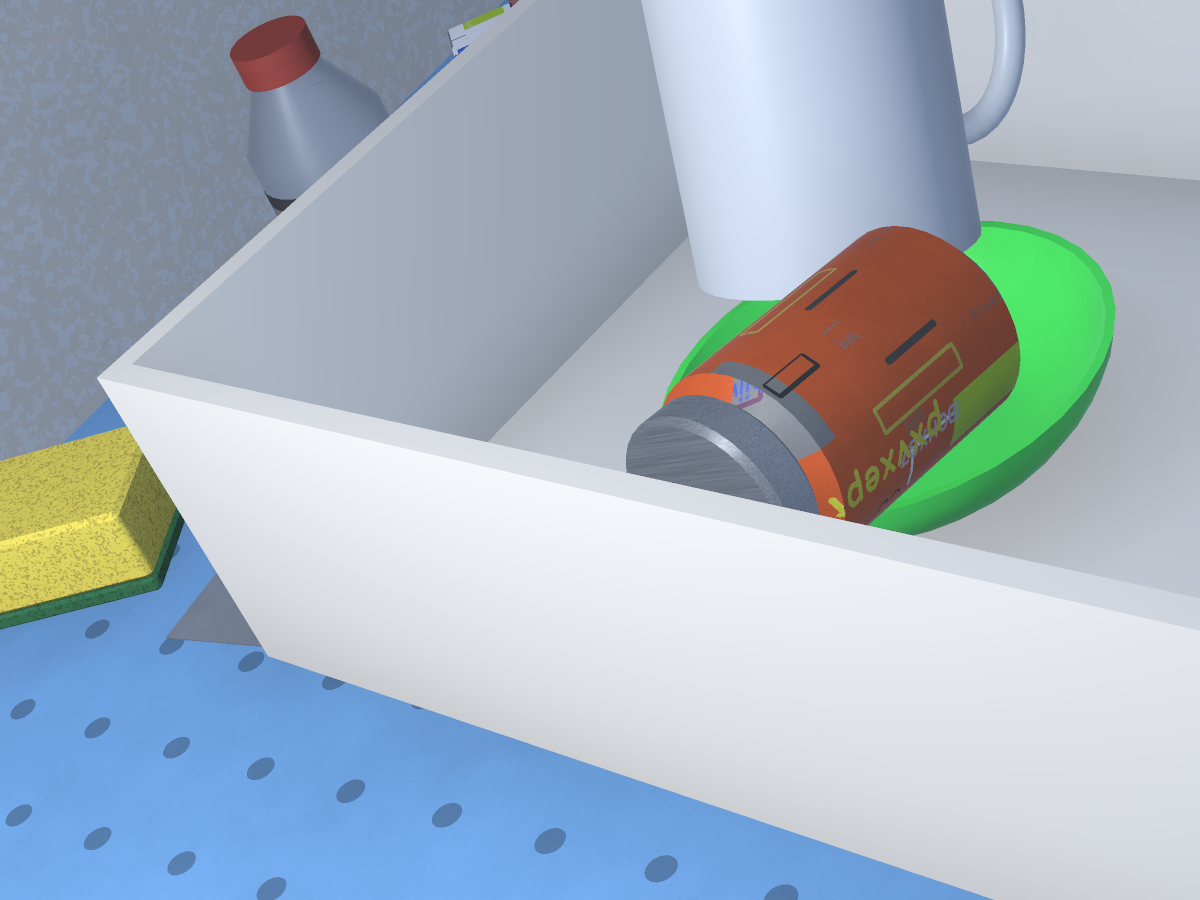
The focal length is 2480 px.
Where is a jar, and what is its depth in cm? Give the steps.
Location: (842, 383)
Endpoints: (761, 316), (902, 492)
Apparent size = √((902 − 761)² + (492 − 316)²) = 226 px
Physical size ≈ 6.2 cm
Distance from the camera = focal length × physical size ÷ apparent size = 2480 × 6.2 ÷ 226 = 68.0 cm
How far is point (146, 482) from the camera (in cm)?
88.8
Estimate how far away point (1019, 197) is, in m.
0.864
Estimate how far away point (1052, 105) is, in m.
0.851
